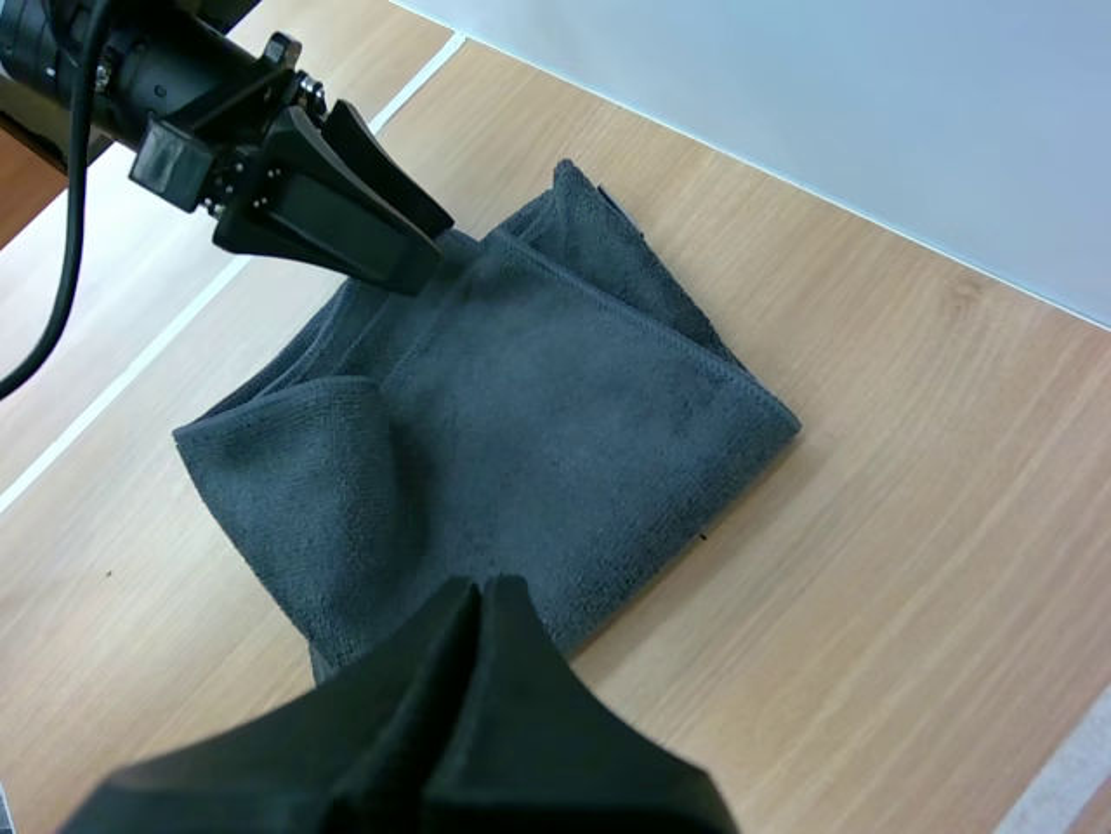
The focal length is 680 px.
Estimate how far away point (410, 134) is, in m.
0.401
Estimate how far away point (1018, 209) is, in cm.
22.0
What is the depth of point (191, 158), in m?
0.218
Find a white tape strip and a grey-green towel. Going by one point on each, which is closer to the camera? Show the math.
White tape strip: pixel (98, 407), depth ≈ 39.9 cm
Grey-green towel: pixel (542, 417), depth ≈ 28.0 cm
Compare the depths: 28.0 < 39.9
Answer: grey-green towel
